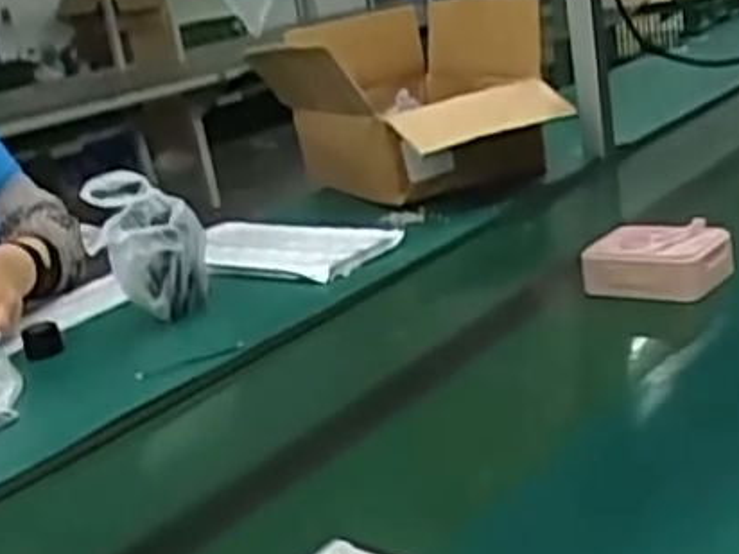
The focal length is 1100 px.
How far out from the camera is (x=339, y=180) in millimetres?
1685

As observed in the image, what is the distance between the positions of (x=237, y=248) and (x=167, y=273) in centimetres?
21.4

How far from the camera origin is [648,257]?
1058 millimetres

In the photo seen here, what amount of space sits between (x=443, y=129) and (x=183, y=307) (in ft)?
1.469

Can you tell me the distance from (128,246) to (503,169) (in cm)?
59.3

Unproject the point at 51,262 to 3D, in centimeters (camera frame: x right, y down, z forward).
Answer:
(-40.2, -1.8, 140.4)

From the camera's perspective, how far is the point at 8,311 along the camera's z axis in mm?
1227

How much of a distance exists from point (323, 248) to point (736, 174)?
2.152 ft

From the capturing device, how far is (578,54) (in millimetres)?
1999

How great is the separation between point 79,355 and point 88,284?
0.901ft

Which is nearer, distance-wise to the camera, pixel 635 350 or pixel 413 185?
pixel 635 350

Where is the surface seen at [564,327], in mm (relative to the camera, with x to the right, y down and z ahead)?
(183, 47, 1025)

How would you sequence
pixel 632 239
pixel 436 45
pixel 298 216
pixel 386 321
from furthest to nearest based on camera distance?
1. pixel 436 45
2. pixel 298 216
3. pixel 386 321
4. pixel 632 239

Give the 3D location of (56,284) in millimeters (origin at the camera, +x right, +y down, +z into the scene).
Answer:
(-388, 9, 1375)

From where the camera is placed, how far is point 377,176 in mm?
1593

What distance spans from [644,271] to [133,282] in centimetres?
54.4

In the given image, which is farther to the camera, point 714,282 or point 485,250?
point 485,250

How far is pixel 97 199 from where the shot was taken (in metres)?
1.237

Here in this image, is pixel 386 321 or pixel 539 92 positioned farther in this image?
pixel 539 92

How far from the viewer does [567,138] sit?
1.523 metres

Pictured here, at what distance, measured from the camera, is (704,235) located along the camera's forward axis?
3.445 feet

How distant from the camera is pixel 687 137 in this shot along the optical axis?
1831mm

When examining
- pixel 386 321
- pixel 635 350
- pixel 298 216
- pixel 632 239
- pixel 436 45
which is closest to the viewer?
pixel 635 350
